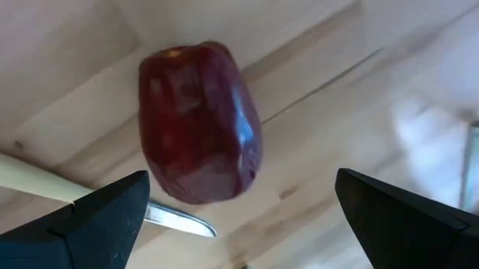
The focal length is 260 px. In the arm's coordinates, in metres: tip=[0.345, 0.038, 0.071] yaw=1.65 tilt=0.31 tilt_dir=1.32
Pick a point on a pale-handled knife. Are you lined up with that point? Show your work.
Pale-handled knife: pixel (21, 177)
Spot straight below the gripper: (238, 165)
Gap right in the image ≈ -0.115 m
Gap up in the image ≈ -0.022 m
Image right, in the arm's axes = (cos(yaw), sin(yaw)) = (cos(1.65), sin(1.65)) = (-0.079, 0.997)
Image up, in the arm's axes = (-sin(yaw), cos(yaw)) = (-0.997, -0.079)
Move = gap right * image right + gap up * image up = -0.115 * (-0.079, 0.997) + (-0.022) * (-0.997, -0.079) = (0.031, -0.113) m
Target = tip + move = (0.345, 0.038) + (0.031, -0.113) = (0.376, -0.075) m
Distance to move = sqrt(0.031^2 + (-0.113)^2) = 0.117 m
Lined up (within 0.02 m)? 0.117 >= 0.02, so no
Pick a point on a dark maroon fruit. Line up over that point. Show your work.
Dark maroon fruit: pixel (199, 121)
Spot straight below the gripper: (238, 165)
Gap right in the image ≈ -0.017 m
Gap up in the image ≈ 0.022 m
Image right, in the arm's axes = (cos(yaw), sin(yaw)) = (cos(1.65), sin(1.65)) = (-0.079, 0.997)
Image up, in the arm's axes = (-sin(yaw), cos(yaw)) = (-0.997, -0.079)
Move = gap right * image right + gap up * image up = -0.017 * (-0.079, 0.997) + 0.022 * (-0.997, -0.079) = (-0.021, -0.019) m
Target = tip + move = (0.345, 0.038) + (-0.021, -0.019) = (0.324, 0.019) m
Distance to move = sqrt((-0.021)^2 + (-0.019)^2) = 0.028 m
Lined up to begin with (within 0.02 m)? 0.028 >= 0.02, so no
